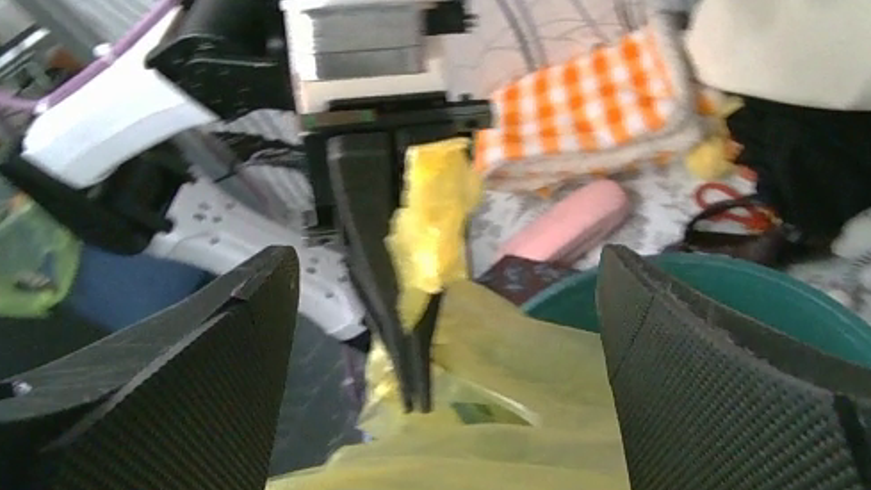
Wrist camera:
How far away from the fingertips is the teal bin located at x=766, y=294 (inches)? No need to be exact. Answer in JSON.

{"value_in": 10}

